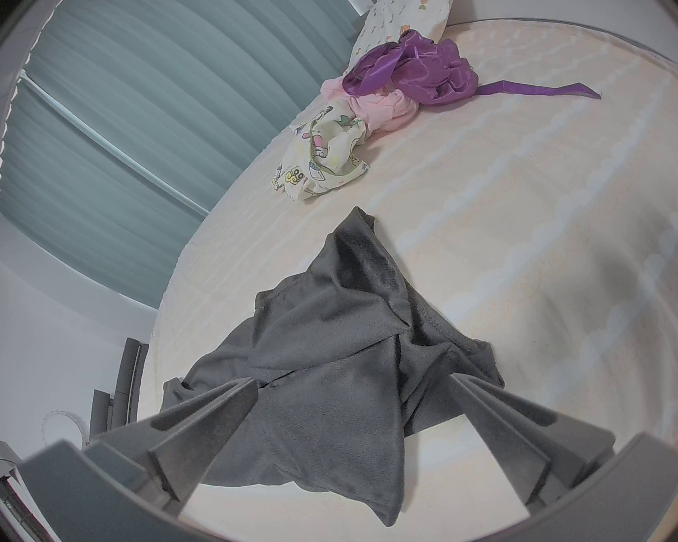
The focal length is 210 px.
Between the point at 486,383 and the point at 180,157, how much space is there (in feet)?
6.035

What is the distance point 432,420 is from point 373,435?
0.130ft

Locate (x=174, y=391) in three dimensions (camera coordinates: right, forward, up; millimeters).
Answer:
(-370, 354, -264)

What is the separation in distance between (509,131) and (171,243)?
2.218 m

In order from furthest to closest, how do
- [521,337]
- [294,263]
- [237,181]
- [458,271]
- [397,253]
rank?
[237,181]
[294,263]
[397,253]
[458,271]
[521,337]

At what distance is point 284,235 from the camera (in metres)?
0.338

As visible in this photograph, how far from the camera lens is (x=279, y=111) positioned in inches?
46.68

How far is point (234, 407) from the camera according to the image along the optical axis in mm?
69

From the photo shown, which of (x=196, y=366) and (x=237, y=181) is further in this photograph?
(x=237, y=181)

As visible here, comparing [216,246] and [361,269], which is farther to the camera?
[216,246]

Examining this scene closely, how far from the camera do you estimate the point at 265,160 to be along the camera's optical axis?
0.809 m

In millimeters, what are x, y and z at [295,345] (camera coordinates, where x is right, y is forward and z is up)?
(-40, 185, -68)

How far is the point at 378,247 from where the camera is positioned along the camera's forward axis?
18.0cm

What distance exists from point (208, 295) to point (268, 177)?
40.2 cm

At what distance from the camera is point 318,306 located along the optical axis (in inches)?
7.18

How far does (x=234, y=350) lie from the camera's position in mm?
268

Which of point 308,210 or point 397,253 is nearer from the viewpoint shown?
point 397,253

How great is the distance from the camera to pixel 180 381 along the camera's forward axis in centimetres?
37.6

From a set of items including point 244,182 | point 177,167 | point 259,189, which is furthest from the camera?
point 177,167

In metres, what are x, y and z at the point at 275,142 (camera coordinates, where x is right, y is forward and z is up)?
(-0.314, 0.917, 0.632)

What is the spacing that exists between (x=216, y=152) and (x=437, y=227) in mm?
1647

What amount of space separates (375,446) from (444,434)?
44 millimetres

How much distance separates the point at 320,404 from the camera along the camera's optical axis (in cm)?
14.6
